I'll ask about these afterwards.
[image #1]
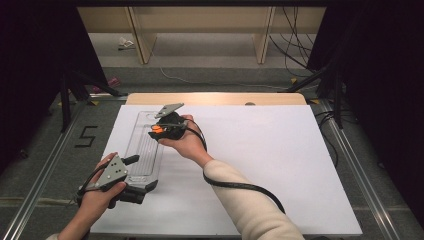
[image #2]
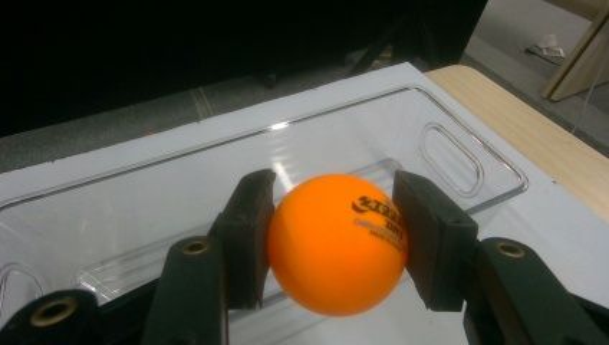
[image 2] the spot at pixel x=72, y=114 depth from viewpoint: 106 centimetres
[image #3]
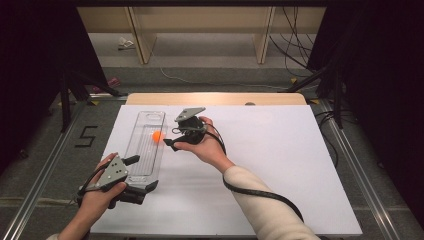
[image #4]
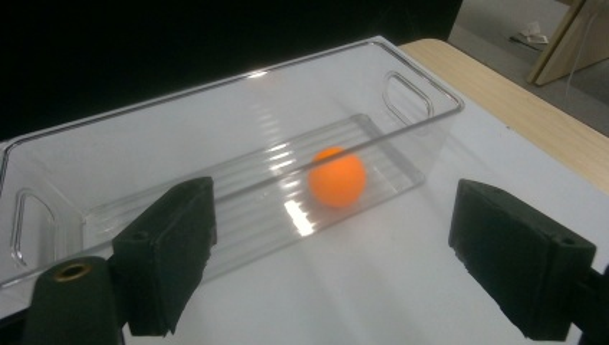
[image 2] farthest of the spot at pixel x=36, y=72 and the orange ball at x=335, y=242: The spot at pixel x=36, y=72
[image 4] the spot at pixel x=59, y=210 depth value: 20 centimetres
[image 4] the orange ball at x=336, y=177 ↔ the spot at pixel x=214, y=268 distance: 10 centimetres
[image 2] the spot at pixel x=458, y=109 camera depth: 31 centimetres
